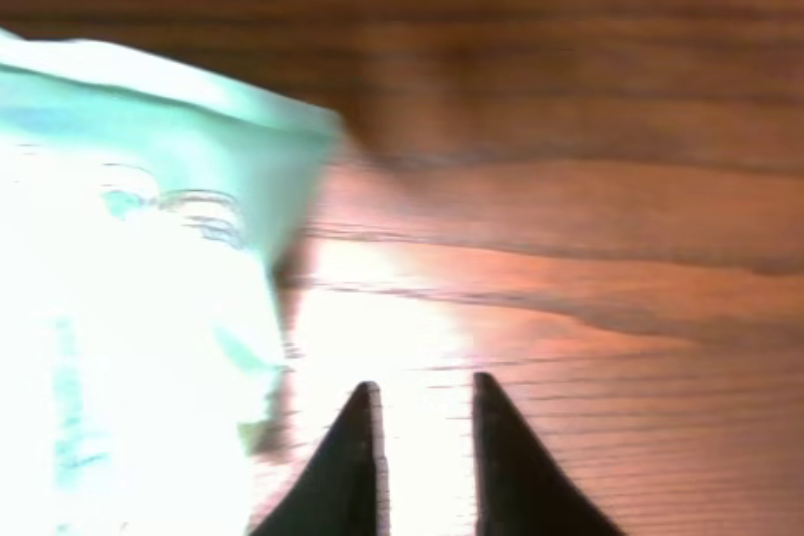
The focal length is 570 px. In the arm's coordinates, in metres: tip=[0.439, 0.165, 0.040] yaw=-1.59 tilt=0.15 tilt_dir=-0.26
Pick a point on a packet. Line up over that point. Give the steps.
Packet: at (110, 190)
Where the gripper would land: (406, 304)
Gap right in the picture ≈ -0.068 m
Gap up in the picture ≈ 0.031 m
Picture right, in the arm's axes = (cos(yaw), sin(yaw)) = (cos(-1.59), sin(-1.59)) = (-0.019, -1.000)
Picture up, in the arm's axes = (-sin(yaw), cos(yaw)) = (1.000, -0.019)
Move = gap right * picture right + gap up * picture up = -0.068 * (-0.019, -1.000) + 0.031 * (1.000, -0.019) = (0.032, 0.067) m
Goal = tip + move = (0.439, 0.165) + (0.032, 0.067) = (0.471, 0.232) m
Length of the move = sqrt(0.032^2 + 0.067^2) = 0.074 m
Lined up to begin with (within 0.02 m)? 0.074 >= 0.02, so no
